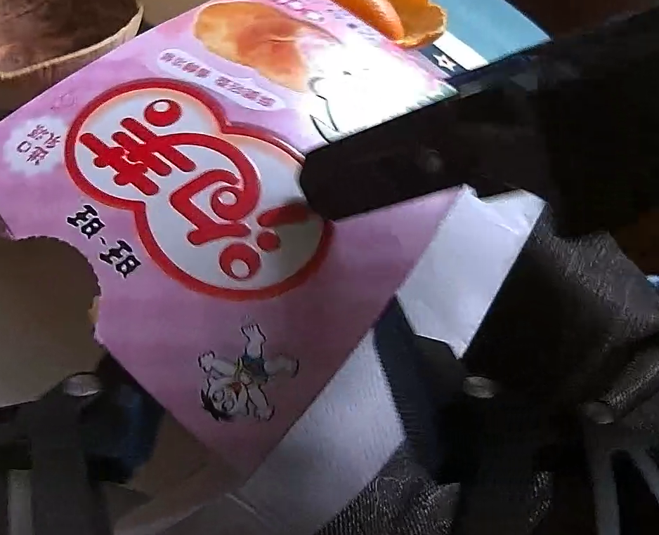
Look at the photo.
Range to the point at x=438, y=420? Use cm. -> 7.8
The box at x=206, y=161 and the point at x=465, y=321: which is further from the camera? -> point at x=465, y=321
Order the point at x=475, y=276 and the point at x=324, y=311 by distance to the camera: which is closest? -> point at x=324, y=311
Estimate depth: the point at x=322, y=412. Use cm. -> 13.8
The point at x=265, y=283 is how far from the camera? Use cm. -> 9.8
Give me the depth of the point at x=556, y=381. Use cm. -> 17.6
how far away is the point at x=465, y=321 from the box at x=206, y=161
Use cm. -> 11.7
